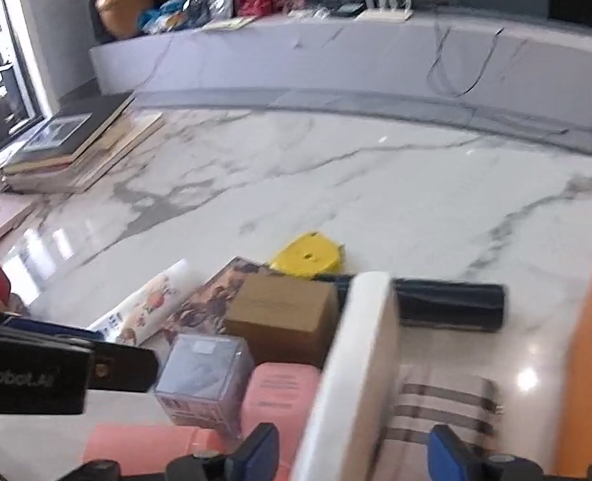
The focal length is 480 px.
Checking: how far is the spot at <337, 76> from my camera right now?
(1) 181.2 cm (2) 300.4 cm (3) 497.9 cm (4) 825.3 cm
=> 1
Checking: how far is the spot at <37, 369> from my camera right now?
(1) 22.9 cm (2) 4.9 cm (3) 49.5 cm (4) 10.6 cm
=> 4
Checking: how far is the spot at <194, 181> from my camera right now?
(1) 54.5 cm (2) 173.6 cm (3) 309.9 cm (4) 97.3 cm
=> 1
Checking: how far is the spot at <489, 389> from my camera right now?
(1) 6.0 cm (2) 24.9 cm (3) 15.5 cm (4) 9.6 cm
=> 2
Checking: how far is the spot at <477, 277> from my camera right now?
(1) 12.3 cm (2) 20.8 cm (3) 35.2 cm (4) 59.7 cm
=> 3
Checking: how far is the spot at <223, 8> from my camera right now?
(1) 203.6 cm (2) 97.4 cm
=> 1
